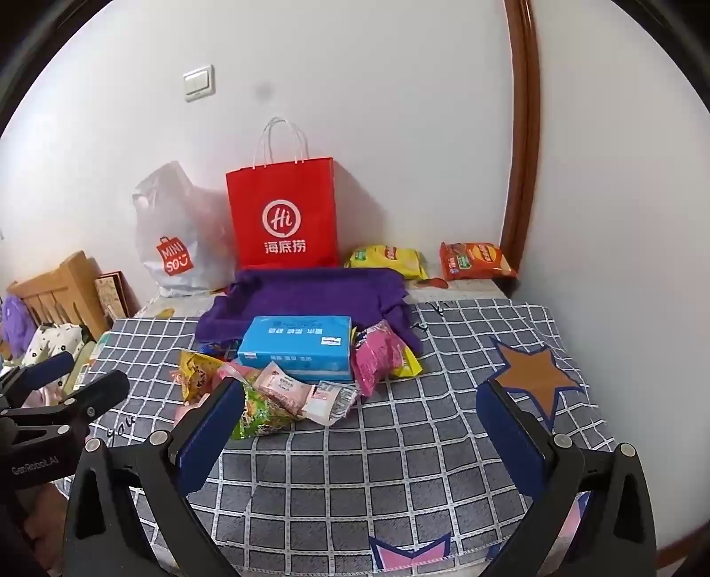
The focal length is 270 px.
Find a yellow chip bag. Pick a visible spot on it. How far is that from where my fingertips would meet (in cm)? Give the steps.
Where the fingertips would meet: at (362, 378), depth ~ 12.9 cm
Yellow chip bag: at (405, 261), depth ~ 62.5 cm
Ahead = object depth - fingertip depth = 62.5 - 12.9 = 49.6 cm
Right of the fingertips ~ 10.3 cm
Down from the fingertips ~ -13.2 cm
Distance = sqrt(ahead**2 + right**2 + down**2) = sqrt(49.6**2 + 10.3**2 + (-13.2)**2) = 52.3 cm
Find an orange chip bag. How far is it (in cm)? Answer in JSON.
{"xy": [462, 259], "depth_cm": 63.1}
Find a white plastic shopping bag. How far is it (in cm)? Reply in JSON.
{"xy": [183, 229], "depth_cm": 48.5}
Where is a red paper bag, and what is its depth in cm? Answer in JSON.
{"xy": [282, 205], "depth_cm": 52.7}
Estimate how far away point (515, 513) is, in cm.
18.9
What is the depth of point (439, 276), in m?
0.65
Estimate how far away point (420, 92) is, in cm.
47.5
